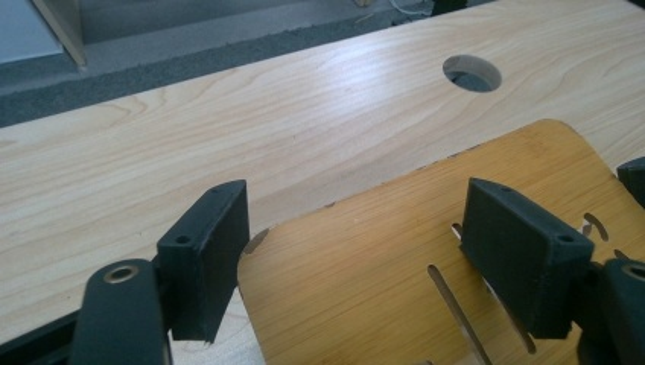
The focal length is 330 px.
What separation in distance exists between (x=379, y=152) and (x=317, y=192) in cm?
5.3

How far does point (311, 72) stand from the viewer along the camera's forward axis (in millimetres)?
267

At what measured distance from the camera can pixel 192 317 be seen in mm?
68

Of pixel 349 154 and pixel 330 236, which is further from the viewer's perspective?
pixel 349 154

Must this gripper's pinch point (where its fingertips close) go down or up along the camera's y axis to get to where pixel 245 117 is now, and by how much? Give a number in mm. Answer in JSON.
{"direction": "up", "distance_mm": 52}

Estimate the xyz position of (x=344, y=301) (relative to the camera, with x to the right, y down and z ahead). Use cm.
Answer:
(0.6, 3.0, 8.2)

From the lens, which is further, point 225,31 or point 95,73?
point 225,31

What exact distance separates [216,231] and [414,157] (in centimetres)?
17.2

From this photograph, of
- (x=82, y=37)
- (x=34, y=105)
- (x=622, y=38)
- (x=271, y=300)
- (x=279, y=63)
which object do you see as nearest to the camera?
(x=271, y=300)

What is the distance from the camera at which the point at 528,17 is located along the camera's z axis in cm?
33.2

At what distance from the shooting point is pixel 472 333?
0.08 meters

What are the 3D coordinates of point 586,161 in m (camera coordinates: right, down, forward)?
(0.088, -0.007, 0.109)

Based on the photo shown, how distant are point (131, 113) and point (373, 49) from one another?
20.1cm

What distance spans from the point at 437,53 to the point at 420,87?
0.169 feet

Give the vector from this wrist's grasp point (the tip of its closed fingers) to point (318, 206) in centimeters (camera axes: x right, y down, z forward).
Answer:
(-1.3, 0.8, 8.3)

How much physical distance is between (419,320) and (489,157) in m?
0.06

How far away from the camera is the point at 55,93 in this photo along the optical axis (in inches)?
42.69

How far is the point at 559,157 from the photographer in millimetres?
109

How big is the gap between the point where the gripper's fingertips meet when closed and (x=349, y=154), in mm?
110

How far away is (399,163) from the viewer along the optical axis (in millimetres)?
217

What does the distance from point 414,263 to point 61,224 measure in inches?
7.67

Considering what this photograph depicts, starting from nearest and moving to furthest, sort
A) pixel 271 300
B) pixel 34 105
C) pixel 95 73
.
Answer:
pixel 271 300 < pixel 34 105 < pixel 95 73

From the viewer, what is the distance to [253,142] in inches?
8.74

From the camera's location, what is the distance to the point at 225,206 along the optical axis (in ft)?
0.27

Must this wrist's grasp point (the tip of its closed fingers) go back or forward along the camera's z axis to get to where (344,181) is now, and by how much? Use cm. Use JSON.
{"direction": "forward", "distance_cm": 9.4}

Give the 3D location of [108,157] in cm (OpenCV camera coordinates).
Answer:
(-13.7, -1.5, 21.0)

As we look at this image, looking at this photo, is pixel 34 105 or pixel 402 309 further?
pixel 34 105
